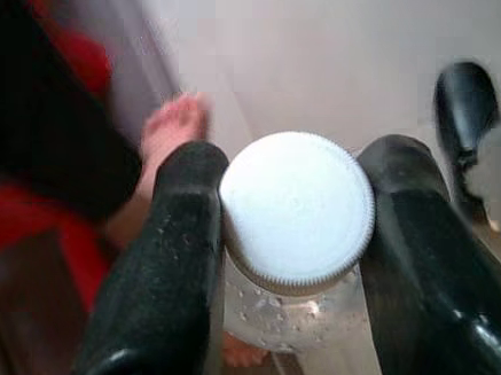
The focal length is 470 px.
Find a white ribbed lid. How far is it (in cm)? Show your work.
Pixel: (296, 193)
Edges: (288, 131), (310, 293)
Apparent size = √((310 − 288)² + (293 − 131)²) = 163 px
Actual size ≈ 3.0 cm
Distance from the camera = focal length × actual size / apparent size = 470 × 3.0 / 163 = 8.7 cm
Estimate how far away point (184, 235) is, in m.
0.066
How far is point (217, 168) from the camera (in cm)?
9.1
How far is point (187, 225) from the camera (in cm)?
6.8
